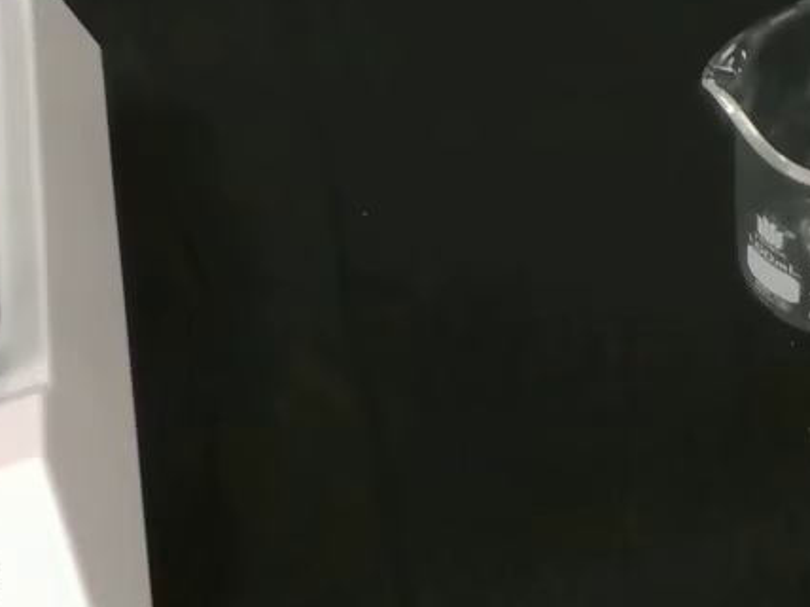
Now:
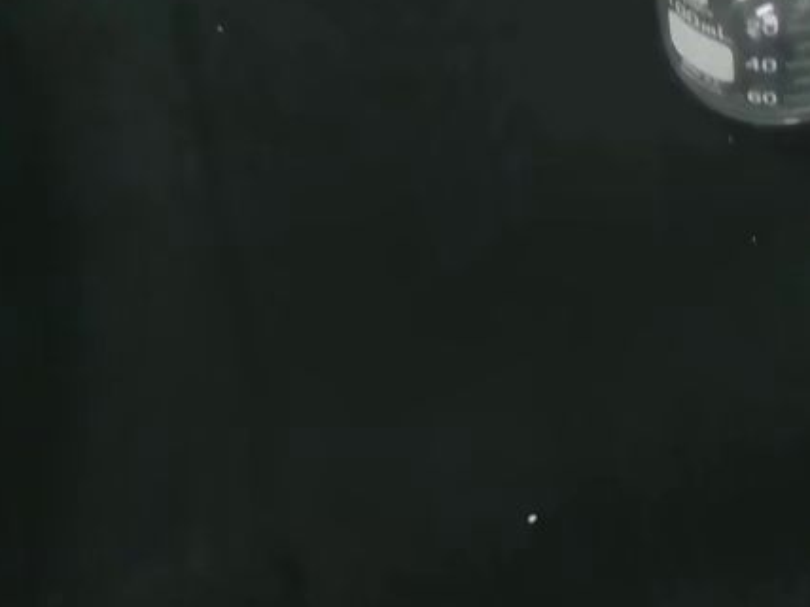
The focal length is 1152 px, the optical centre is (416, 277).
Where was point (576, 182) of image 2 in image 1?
[663, 371]
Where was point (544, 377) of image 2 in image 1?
[634, 535]
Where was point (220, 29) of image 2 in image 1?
[365, 218]
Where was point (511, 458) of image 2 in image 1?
[606, 602]
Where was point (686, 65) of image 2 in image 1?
[758, 284]
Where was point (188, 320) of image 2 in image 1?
[334, 464]
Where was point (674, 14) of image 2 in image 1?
[753, 248]
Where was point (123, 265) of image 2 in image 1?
[280, 413]
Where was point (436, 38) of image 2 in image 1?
[547, 240]
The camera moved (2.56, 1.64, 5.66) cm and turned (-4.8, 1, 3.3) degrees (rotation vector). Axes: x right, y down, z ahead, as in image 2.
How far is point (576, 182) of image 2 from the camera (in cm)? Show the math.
Same point in image 1: (663, 371)
Lens distortion: small
With the camera's turn undone = (663, 371) rotated by (4.8, -1, -3.3) degrees = (644, 260)
Parallax in y = 260 - 182 = 78 px
Pixels from centre = 260 - 277 = -17 px
Depth = (focal length * move down - pixels from centre * move ahead) / parallax = (1152 * 1.64 - (-17) * 5.66) / 78 = (1889.28 - (-96.22)) / 78 = 1985.5 / 78 = 25.5 cm
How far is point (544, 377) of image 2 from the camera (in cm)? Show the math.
Same point in image 1: (634, 535)
Lens distortion: small
With the camera's turn undone = (634, 535) rotated by (4.8, -1, -3.3) degrees = (622, 423)
Parallax in x = 622 - 544 = 78 px
Pixels from centre = 622 - 416 = 206 px
Depth = (focal length * move right - pixels from centre * move ahead) / parallax = (1152 * 2.56 - 206 * 5.66) / 78 = (2949.12 - 1165.96) / 78 = 1783.16 / 78 = 22.9 cm
